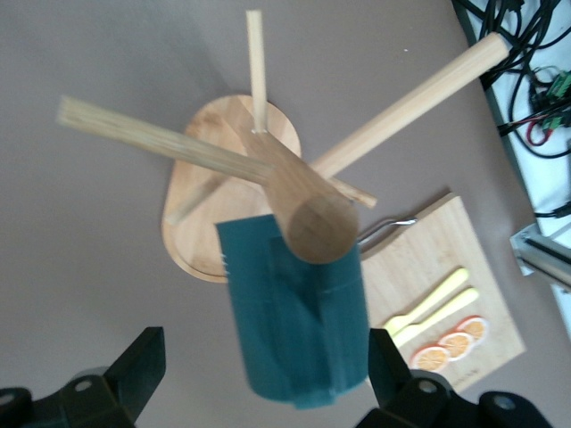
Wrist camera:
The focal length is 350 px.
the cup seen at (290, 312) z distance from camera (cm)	16
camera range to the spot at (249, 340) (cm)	17
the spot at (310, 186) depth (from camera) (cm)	11
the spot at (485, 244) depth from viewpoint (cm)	49
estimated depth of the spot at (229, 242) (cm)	17
